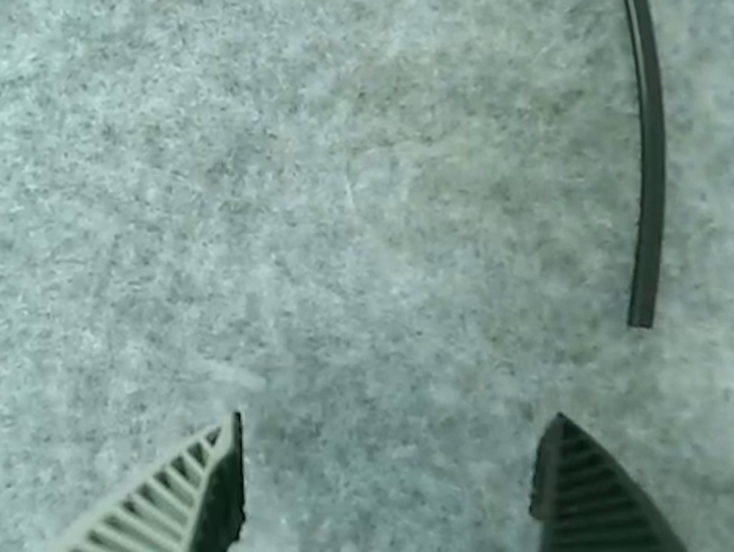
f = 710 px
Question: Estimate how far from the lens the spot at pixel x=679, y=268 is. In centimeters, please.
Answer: Roughly 16.9 cm

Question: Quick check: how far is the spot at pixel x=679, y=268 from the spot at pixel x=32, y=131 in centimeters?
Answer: Roughly 15.4 cm

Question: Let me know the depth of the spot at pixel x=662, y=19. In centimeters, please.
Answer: Roughly 18.0 cm

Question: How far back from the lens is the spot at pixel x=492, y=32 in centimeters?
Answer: Roughly 17.7 cm

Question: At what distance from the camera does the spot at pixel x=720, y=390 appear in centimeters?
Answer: Roughly 16.4 cm

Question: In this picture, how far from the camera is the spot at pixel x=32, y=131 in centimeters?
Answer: Roughly 16.5 cm

